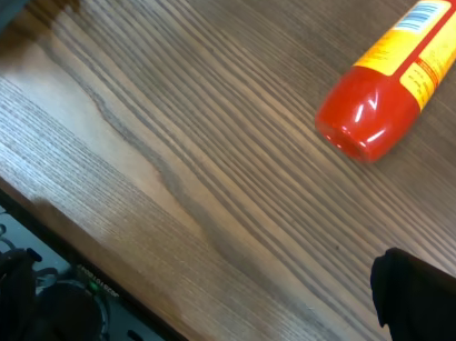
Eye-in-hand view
Sideways distance, fingertips to the bottle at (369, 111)? (Unit: mm)
113 millimeters right.
Give the along-axis distance from the fingertip plane to the bottle. (Unit: mm)
165 millimeters.
